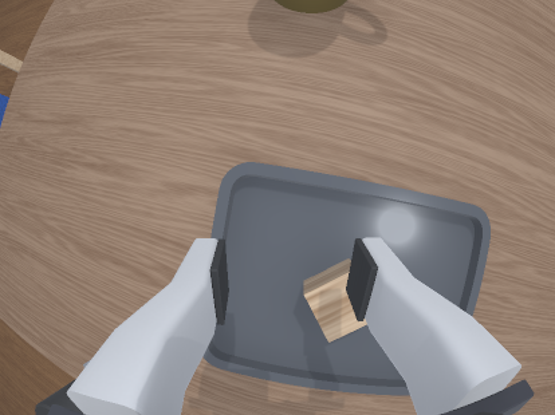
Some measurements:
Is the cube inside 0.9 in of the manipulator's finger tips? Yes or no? No.
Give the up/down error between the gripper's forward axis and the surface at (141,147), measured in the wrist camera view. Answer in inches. Offset is 1.0 in up.
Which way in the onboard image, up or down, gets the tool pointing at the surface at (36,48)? Should be up.
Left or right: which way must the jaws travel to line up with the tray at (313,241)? The answer is right.
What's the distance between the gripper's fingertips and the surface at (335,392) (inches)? My estimate: 5.6 in.
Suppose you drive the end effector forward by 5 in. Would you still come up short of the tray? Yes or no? No.
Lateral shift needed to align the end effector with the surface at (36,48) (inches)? It comes to 11.4 in left.
